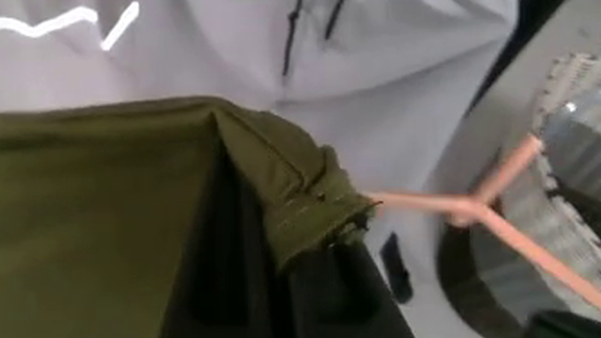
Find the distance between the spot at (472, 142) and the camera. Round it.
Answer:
The distance from the camera to the spot at (472, 142) is 153 centimeters.
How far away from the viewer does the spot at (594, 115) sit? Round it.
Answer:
The depth of the spot at (594, 115) is 122 centimeters.
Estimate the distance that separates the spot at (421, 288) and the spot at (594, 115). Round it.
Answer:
Measured point to point, the spot at (421, 288) and the spot at (594, 115) are 49 centimeters apart.
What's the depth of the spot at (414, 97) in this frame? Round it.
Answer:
The spot at (414, 97) is at a depth of 57 centimeters.
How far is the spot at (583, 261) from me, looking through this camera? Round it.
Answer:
The camera depth at the spot at (583, 261) is 93 centimeters.
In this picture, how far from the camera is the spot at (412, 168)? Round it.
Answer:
The distance from the camera to the spot at (412, 168) is 66 centimeters.
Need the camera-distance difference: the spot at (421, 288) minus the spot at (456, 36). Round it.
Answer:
Seen from the camera, the spot at (421, 288) lies further off than the spot at (456, 36) by about 86 centimeters.
